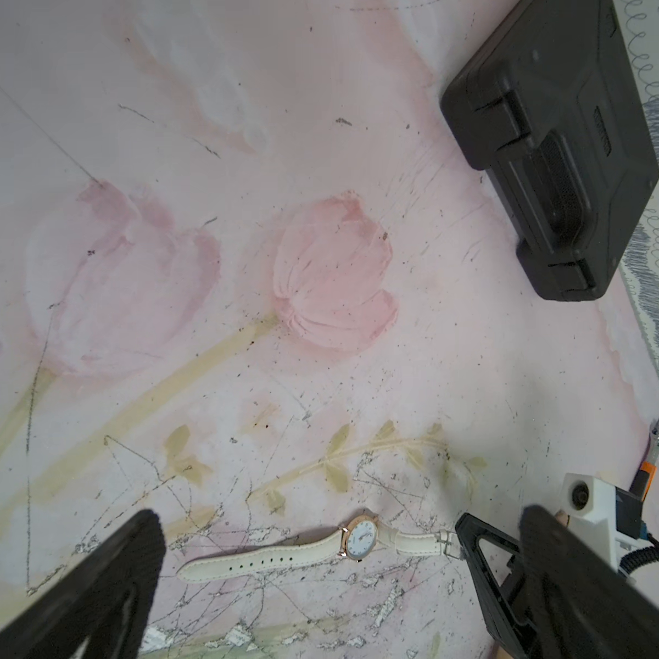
[request] tool tip to the black case at pixel x=558, y=149, distance please
Answer in mm. Just the number.
[reply] 335
[request] which direction should the robot hand go, and how much, to face the watch at pixel x=360, y=534 straight on
Answer in mm. Just the number. Count right and down as positive.
[reply] [15, 186]
[request] Would the watch at pixel x=360, y=534 remain out ahead of the end effector after it moves 100 mm forward? Yes or no?
[reply] yes
